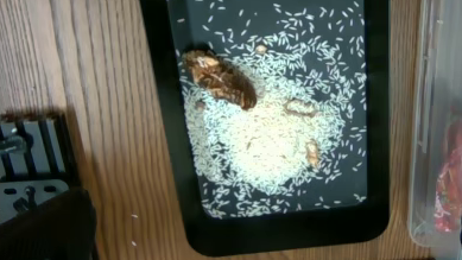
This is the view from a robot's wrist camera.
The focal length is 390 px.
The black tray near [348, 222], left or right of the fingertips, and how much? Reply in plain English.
Best guess: 3 inches to the right.
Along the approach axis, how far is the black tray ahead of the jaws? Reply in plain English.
Around 9 inches to go.
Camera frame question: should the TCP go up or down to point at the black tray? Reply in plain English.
It has to go down to point at the black tray.
